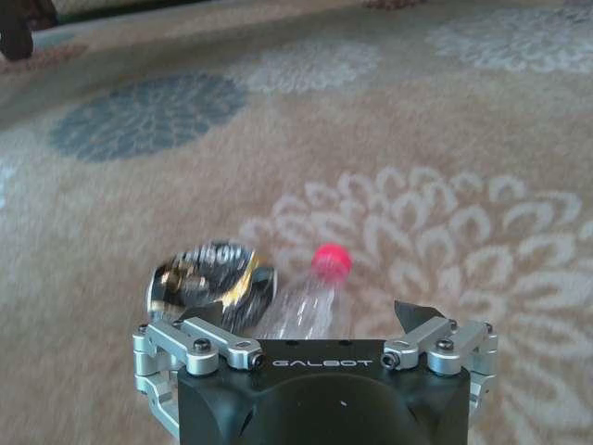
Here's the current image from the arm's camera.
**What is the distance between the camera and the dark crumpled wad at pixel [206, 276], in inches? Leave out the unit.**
12

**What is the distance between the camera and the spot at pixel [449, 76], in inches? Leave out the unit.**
25

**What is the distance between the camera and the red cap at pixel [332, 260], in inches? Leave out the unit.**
12

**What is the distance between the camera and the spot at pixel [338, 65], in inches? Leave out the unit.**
30

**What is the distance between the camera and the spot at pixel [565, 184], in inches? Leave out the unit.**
15

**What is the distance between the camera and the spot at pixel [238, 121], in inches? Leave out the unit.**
24

